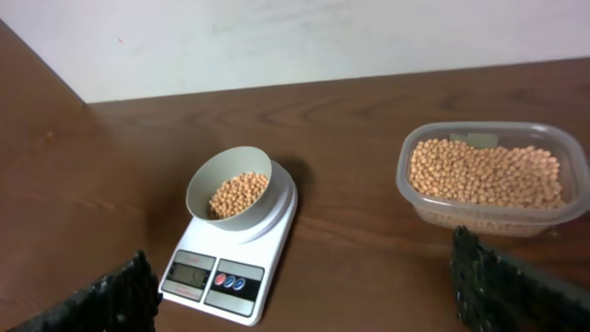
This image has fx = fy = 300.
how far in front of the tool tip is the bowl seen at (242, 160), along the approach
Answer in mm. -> Roughly 314 mm ahead of the tips.
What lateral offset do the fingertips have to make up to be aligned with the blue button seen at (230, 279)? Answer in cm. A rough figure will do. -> About 8 cm to the left, I think.
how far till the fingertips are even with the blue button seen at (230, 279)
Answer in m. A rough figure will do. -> Close to 0.20 m.
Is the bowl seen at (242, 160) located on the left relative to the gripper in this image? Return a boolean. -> true
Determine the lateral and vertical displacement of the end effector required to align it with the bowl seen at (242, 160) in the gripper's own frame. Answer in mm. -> Go 72 mm to the left and 98 mm down.
